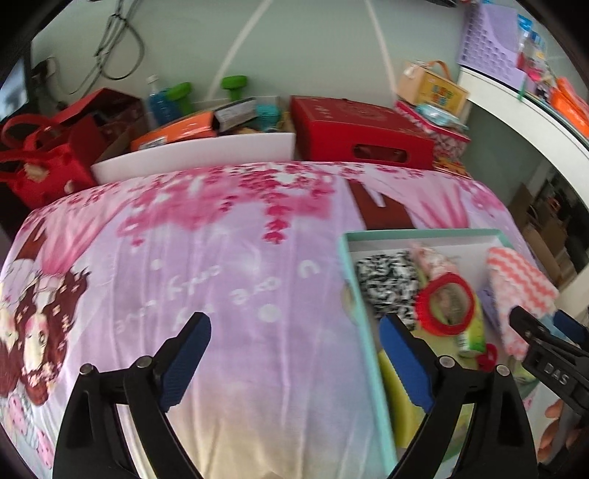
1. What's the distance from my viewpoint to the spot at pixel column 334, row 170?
340 millimeters
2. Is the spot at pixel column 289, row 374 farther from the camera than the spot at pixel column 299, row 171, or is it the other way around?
the spot at pixel column 299, row 171
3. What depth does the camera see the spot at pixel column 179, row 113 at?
468 millimeters
